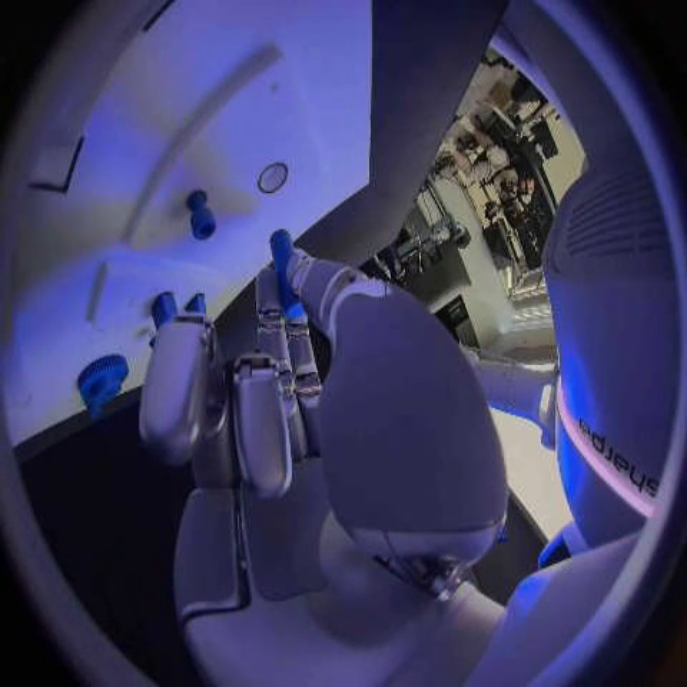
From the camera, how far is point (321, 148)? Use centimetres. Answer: 11.0 cm
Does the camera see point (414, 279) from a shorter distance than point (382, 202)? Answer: no
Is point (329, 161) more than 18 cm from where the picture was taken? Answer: no
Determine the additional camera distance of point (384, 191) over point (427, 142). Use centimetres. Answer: 6.4 cm
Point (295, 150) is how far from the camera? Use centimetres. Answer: 9.9 cm
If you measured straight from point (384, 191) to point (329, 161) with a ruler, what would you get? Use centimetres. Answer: 13.9 cm
